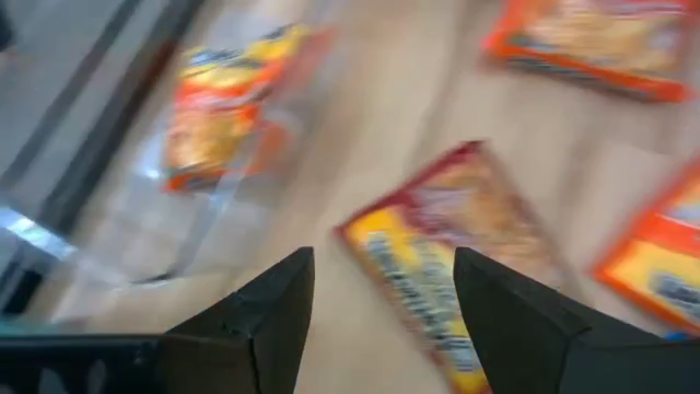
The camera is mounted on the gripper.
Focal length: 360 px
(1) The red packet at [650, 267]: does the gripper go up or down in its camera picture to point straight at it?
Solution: down
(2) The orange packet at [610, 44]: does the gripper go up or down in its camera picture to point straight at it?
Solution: up
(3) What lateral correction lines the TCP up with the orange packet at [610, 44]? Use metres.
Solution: right by 0.172
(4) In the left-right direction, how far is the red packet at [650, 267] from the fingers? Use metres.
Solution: right by 0.174
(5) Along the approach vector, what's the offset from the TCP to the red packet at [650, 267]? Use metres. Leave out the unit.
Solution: 0.095
